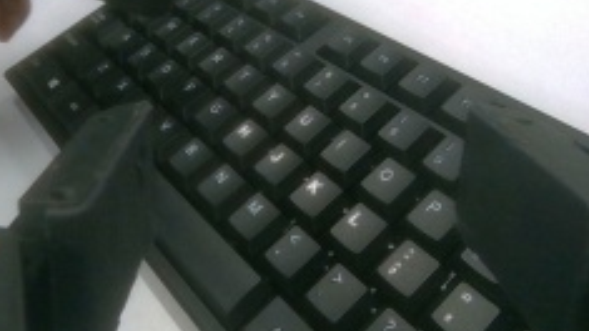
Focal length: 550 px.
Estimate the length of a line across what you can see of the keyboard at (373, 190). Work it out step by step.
Actual span ≈ 12.6 cm
Edge pixels: (198, 327), (498, 93)
Span in the image = √((498 - 198)² + (327 - 93)²) = 380 px
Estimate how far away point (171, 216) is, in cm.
18.8
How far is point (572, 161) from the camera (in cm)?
7.7
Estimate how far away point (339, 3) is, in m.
0.276
